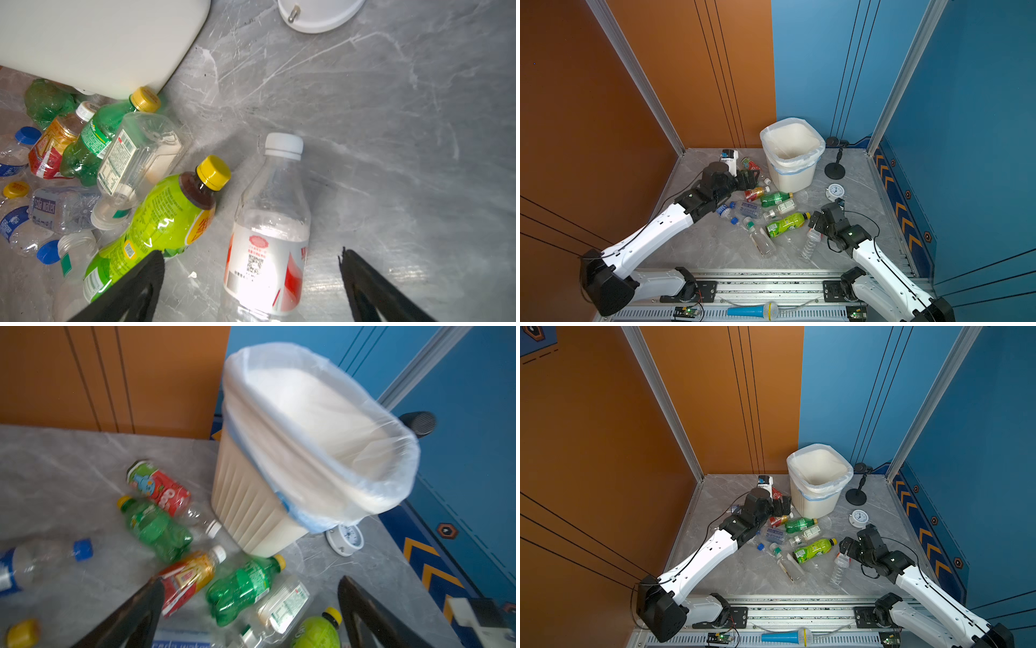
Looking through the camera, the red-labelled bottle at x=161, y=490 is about 34.9 centimeters away.
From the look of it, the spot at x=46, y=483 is 34.3 centimeters from the camera.
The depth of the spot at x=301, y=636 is 30.2 centimeters.
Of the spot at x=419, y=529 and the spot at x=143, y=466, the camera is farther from the spot at x=419, y=529.
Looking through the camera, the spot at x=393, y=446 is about 26.9 centimeters away.
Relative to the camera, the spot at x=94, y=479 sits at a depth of 37.7 centimeters.
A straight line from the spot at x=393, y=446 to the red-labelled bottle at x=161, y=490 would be 40.0 centimeters long.
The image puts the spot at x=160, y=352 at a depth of 37.0 centimeters.
